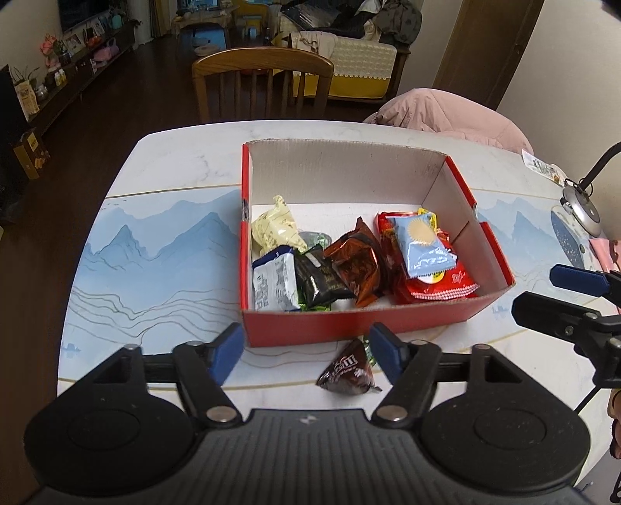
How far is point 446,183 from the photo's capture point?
14.45 inches

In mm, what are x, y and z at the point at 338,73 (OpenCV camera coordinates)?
(205, -1229, 1636)

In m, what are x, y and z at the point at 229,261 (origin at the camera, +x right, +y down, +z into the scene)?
(-0.097, 0.003, 0.353)

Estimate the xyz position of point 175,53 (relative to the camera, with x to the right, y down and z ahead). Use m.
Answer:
(-1.583, -2.475, 2.574)

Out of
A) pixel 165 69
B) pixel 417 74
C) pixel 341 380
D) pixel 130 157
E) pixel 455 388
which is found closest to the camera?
pixel 341 380

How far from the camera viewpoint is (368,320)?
0.25 metres

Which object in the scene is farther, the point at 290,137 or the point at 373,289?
the point at 290,137

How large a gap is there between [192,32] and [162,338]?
4024 millimetres

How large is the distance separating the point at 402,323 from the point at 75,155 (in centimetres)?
225.9

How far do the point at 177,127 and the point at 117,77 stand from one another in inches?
67.99

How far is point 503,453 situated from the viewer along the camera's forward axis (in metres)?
0.04

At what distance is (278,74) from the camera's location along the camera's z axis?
1786 mm

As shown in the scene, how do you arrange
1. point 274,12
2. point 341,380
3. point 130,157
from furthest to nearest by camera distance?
point 274,12 → point 130,157 → point 341,380

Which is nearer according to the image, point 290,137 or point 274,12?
point 290,137

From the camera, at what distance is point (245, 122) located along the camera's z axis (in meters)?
0.52

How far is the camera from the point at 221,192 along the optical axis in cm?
41.3

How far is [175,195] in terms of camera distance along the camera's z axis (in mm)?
401

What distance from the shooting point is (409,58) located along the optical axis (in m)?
1.64

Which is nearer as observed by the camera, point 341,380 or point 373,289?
point 341,380

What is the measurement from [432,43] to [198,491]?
7.782ft

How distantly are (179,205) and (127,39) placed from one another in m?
4.16

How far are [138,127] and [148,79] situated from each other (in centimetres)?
102.2

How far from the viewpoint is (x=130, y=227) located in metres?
0.36
